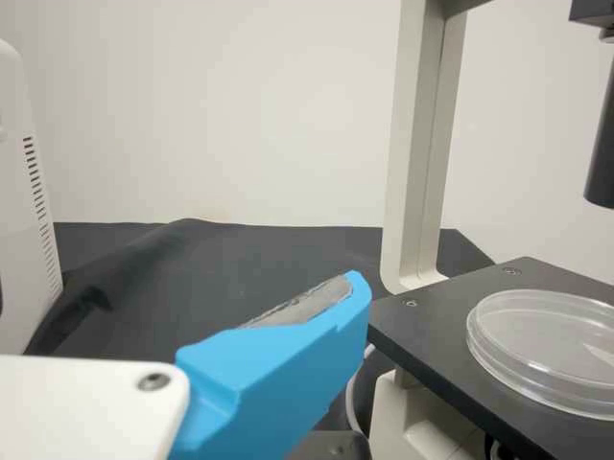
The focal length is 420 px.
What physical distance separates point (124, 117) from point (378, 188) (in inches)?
24.85

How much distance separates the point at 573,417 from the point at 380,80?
859 mm

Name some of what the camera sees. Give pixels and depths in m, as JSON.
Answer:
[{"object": "petri dish", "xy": [547, 350], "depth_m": 0.216}, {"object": "stage", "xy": [432, 331], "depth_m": 0.234}]

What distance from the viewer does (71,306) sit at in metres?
0.573

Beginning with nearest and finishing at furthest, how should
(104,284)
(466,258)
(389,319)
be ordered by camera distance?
(389,319) → (104,284) → (466,258)

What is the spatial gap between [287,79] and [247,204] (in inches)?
12.36

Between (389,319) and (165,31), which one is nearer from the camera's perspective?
(389,319)

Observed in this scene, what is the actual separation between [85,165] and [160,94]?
27.3 cm

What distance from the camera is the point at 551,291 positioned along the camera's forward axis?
0.271 m

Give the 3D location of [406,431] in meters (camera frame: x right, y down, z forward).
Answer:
(0.065, 0.134, 0.278)

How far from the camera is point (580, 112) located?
0.876 meters

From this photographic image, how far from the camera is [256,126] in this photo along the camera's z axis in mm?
984

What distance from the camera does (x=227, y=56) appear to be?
0.941 metres

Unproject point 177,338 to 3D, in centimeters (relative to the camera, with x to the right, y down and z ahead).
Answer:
(-17.3, 14.7, 56.1)

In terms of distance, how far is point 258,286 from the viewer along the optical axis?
71.4 cm

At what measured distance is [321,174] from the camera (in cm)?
100.5

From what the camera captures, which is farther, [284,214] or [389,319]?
[284,214]

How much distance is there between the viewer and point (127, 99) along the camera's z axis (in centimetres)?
99.2
